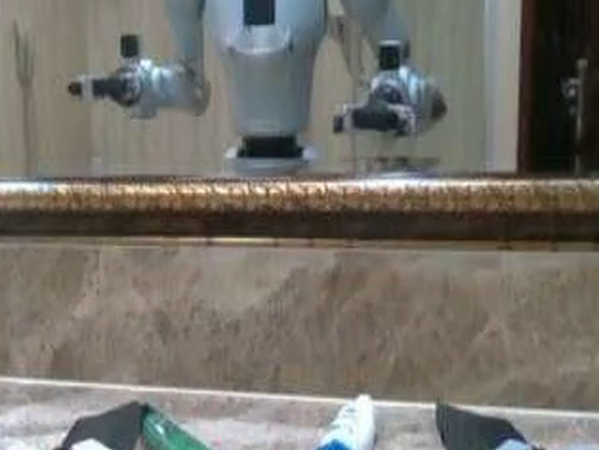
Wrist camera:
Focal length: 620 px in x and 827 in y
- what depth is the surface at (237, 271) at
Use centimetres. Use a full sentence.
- The estimated depth of the surface at (237, 271) from the camera is 65.7 centimetres.
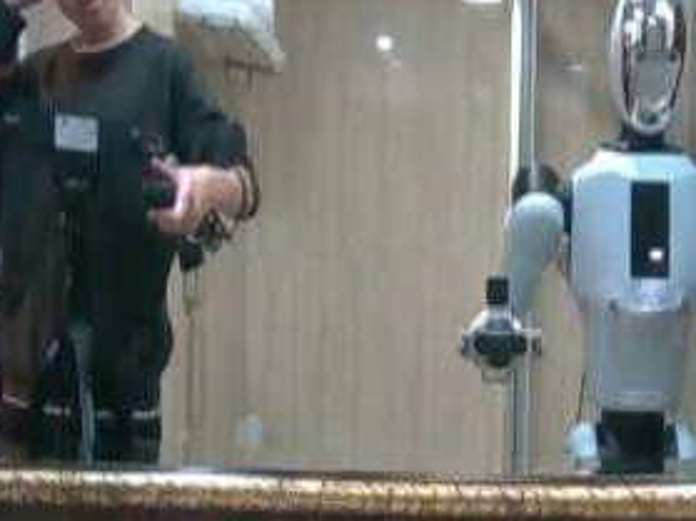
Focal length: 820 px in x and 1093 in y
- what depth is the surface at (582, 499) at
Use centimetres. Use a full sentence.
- The estimated depth of the surface at (582, 499) from the camera is 69.5 centimetres.
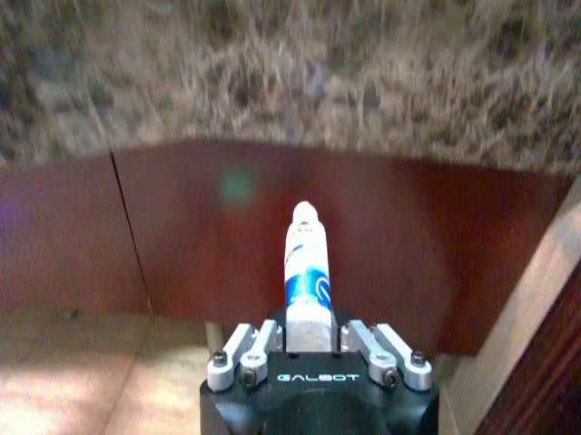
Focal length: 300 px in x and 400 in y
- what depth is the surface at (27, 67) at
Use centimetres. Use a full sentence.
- The estimated depth of the surface at (27, 67) from the camera is 33.2 centimetres.
